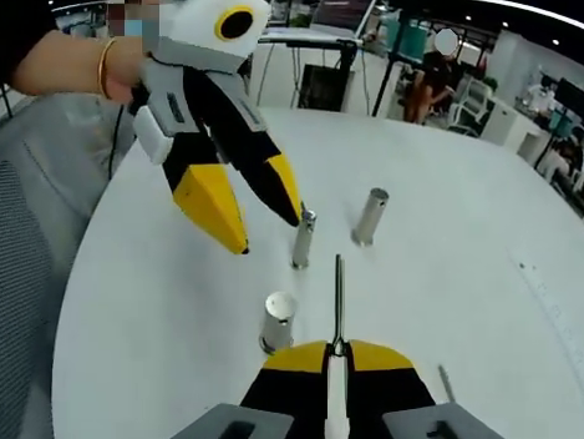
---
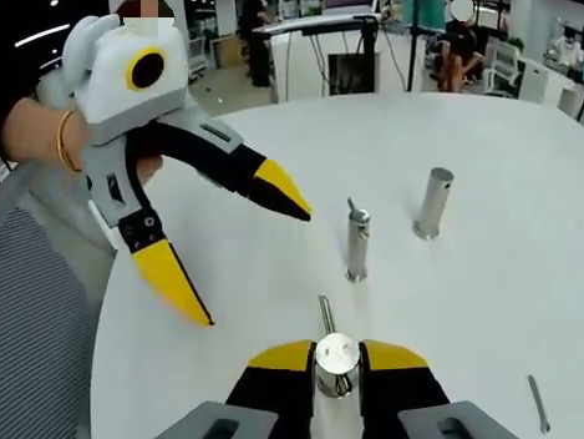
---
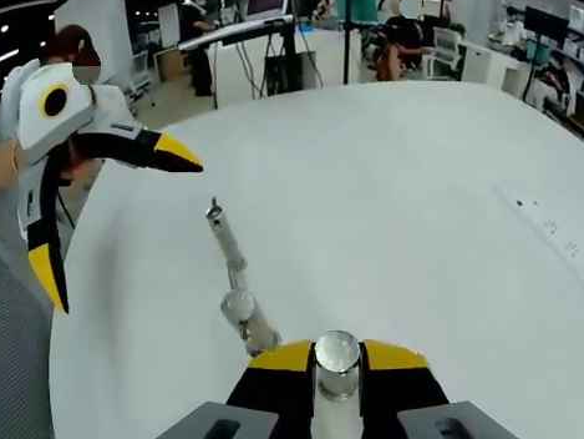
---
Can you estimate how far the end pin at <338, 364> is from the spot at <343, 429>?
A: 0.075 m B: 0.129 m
A: 0.075 m
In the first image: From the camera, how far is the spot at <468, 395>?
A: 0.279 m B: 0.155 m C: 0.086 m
B: 0.155 m
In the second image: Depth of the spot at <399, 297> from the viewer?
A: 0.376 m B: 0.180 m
B: 0.180 m
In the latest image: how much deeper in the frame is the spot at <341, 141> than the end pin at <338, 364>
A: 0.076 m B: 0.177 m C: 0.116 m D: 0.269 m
D: 0.269 m
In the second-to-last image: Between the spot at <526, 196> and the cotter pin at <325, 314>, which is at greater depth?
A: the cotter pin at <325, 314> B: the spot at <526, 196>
B: the spot at <526, 196>
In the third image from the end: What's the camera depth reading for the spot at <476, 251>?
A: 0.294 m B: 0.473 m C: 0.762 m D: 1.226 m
A: 0.294 m
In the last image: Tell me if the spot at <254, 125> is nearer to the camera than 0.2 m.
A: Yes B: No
B: No
